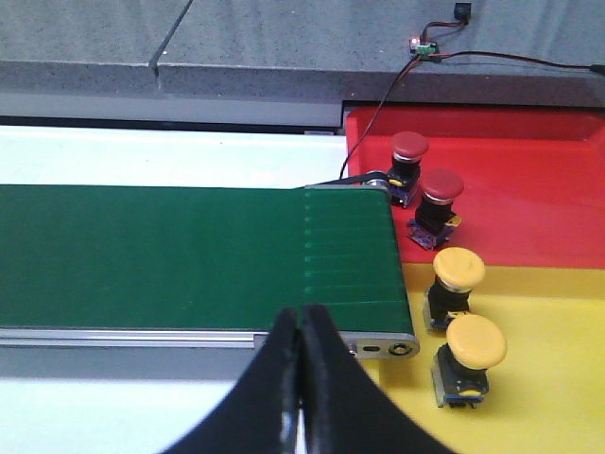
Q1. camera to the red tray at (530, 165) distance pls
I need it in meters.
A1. 0.554 m

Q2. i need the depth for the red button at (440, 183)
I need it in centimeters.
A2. 41.6 cm

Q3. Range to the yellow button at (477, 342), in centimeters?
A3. 30.5 cm

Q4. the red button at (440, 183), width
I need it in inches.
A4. 1.5 in

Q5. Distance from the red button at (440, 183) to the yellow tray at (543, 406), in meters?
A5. 0.191 m

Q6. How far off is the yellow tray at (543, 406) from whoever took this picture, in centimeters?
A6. 35.1 cm

